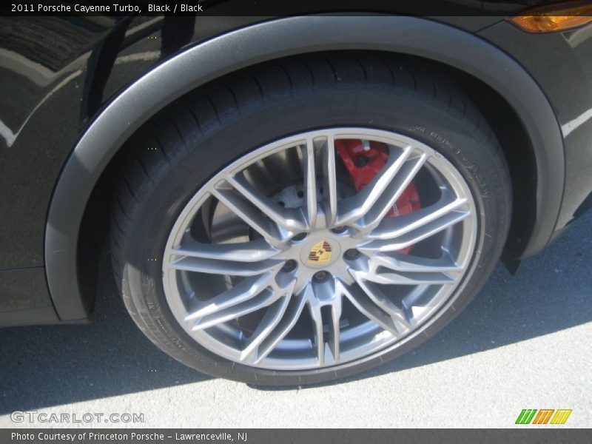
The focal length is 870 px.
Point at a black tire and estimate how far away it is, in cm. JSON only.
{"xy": [274, 118], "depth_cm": 144.6}
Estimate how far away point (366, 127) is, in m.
1.495
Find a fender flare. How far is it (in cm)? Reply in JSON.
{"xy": [270, 49], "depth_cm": 137.8}
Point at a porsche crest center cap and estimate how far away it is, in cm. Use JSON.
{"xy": [320, 253], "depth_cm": 164.9}
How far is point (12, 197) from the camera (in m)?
1.453
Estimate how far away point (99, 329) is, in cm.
195.1
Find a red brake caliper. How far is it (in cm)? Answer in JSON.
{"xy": [371, 167], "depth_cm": 164.4}
